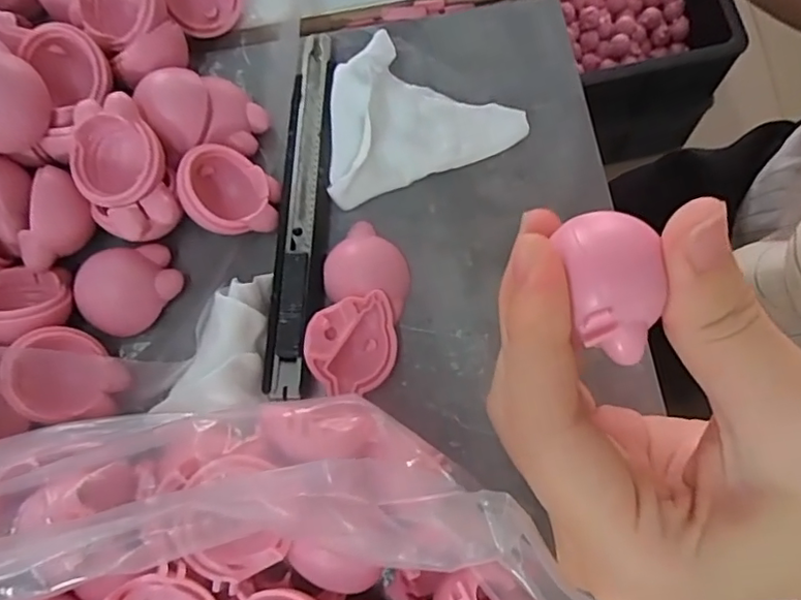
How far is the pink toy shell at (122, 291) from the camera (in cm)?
19.8
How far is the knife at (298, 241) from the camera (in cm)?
20.4
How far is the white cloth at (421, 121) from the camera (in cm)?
20.9
